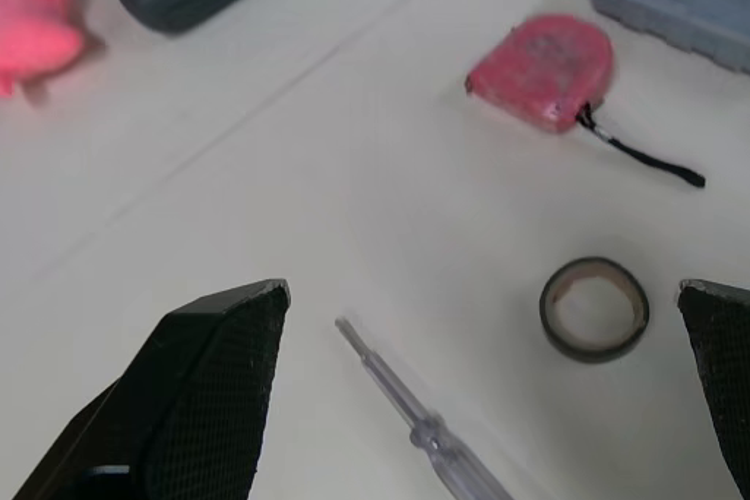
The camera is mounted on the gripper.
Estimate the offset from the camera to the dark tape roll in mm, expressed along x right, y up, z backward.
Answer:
(55, -36, -232)
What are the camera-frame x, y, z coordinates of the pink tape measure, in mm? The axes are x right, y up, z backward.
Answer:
(54, 86, -275)
